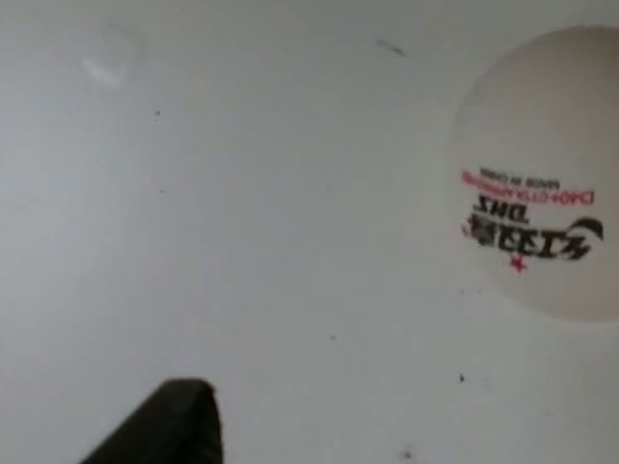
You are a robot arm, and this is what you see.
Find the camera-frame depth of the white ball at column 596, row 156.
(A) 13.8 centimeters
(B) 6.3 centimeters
A
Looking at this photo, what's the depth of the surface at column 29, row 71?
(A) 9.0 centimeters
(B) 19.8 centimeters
B
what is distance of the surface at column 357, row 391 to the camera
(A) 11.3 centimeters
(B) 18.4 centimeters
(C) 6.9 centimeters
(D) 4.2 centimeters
B
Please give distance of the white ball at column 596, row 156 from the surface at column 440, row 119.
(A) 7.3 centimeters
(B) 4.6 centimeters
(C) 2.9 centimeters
B
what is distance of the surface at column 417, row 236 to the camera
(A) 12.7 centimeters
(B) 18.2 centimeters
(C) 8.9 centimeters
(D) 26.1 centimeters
B
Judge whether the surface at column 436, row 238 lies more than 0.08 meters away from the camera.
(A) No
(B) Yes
B
